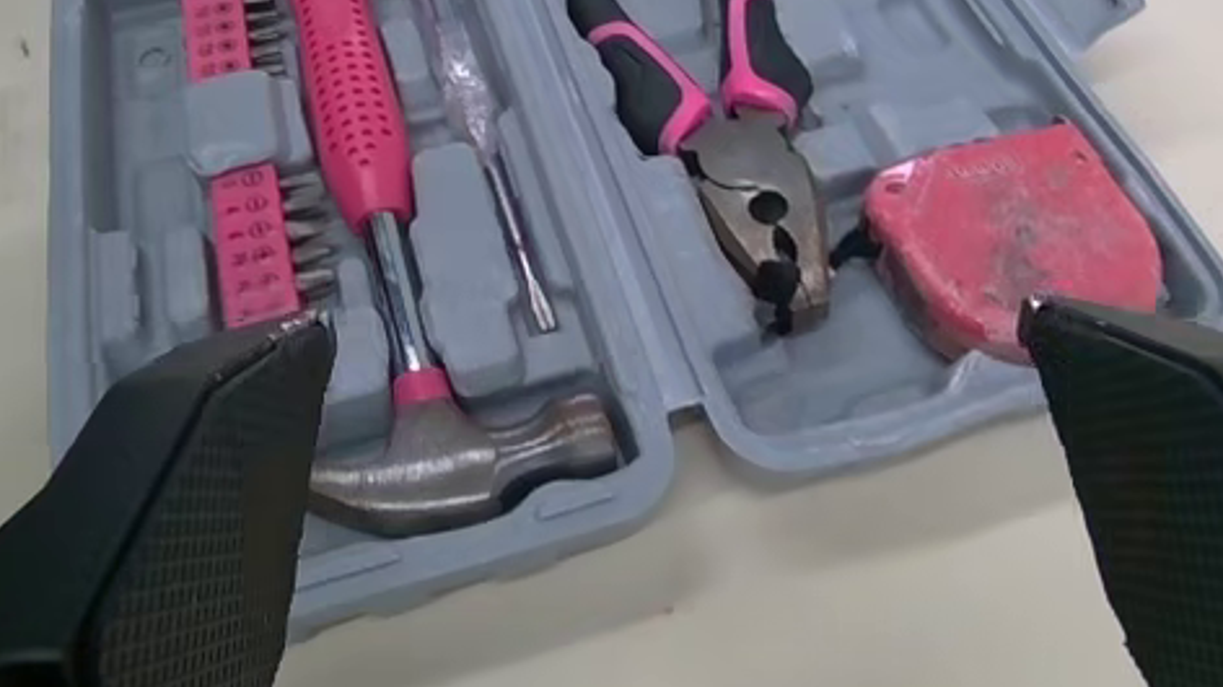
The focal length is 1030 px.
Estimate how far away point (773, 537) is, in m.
0.209
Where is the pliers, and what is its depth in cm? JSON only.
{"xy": [757, 185], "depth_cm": 24.0}
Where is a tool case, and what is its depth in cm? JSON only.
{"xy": [934, 42], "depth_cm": 27.3}
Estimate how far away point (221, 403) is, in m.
0.076
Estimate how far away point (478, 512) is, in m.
0.200
